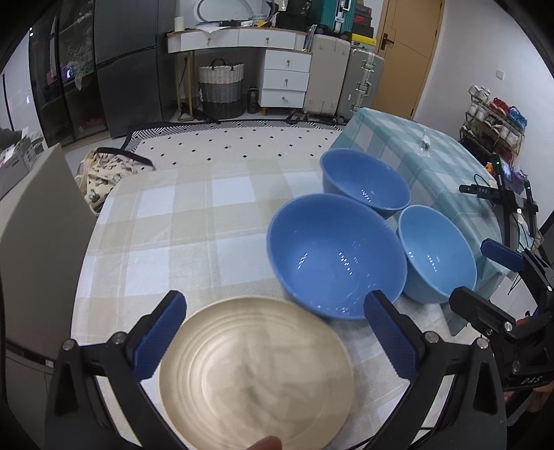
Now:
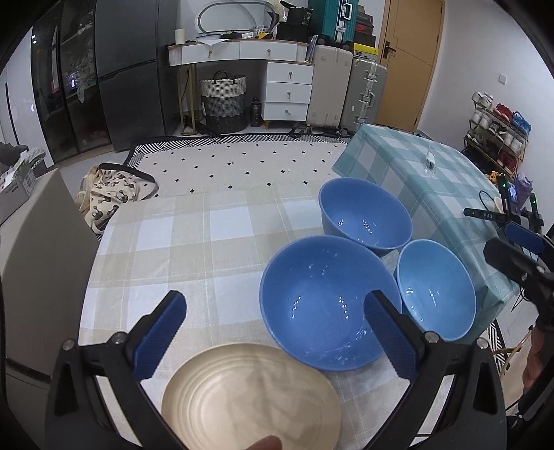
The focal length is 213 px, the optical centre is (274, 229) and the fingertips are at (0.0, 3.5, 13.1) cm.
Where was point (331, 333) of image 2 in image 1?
[335, 287]
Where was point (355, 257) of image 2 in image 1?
[357, 215]
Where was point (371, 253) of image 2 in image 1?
[373, 212]
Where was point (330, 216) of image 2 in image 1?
[331, 177]
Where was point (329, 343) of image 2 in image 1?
[333, 296]
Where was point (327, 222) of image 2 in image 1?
[328, 184]
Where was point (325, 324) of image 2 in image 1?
[329, 278]
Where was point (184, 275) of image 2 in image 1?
[186, 239]
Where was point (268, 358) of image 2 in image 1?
[271, 313]
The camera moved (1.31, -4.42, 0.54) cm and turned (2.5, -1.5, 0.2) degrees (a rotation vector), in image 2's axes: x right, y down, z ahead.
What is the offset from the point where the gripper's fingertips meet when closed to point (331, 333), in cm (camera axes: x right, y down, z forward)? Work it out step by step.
In image 1: (335, 287)
Lens distortion: too large to triangulate
Depth by eye ≈ 24.5 cm
Right of the camera ≈ 7.3 cm
Down from the camera ≈ 13.4 cm
From the fingertips = (right, down, depth) − fingertips = (7.3, 13.4, 24.5) − (0.0, 3.5, 13.1) = (7.3, 9.9, 11.4) cm
Would the fingertips close on that exact spot? no
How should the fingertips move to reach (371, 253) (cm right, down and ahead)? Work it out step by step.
In image 1: (373, 212)
Lens distortion: too large to triangulate
Depth by eye ≈ 25.3 cm
Right of the camera ≈ 12.5 cm
Down from the camera ≈ 3.1 cm
From the fingertips = (right, down, depth) − fingertips = (12.5, 3.1, 25.3) − (0.0, 3.5, 13.1) = (12.5, -0.4, 12.2) cm
Would the fingertips close on that exact spot? no
